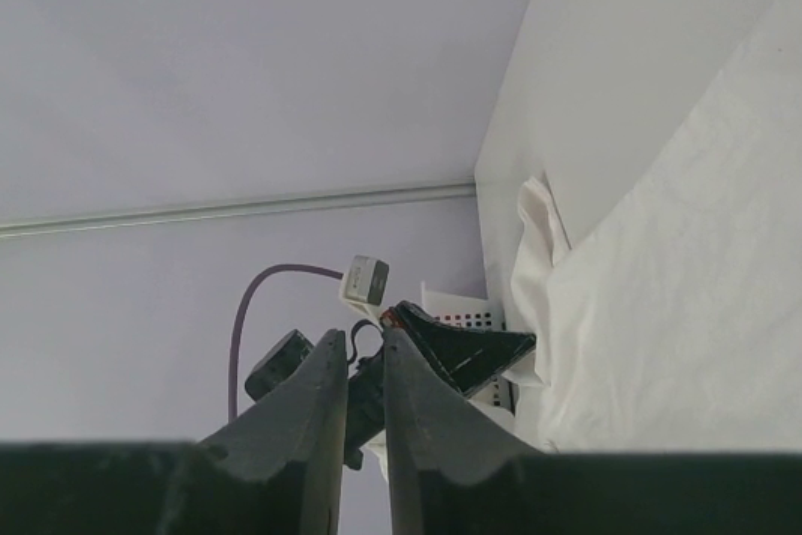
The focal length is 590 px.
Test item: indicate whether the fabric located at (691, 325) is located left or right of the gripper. Right for the fabric located at (691, 325).
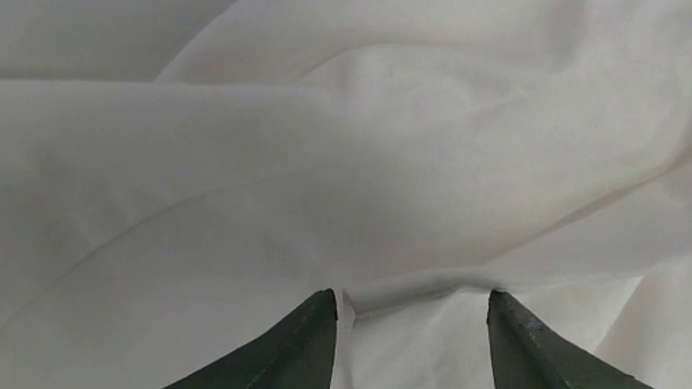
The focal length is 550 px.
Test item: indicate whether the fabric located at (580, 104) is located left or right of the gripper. Right for the fabric located at (580, 104).
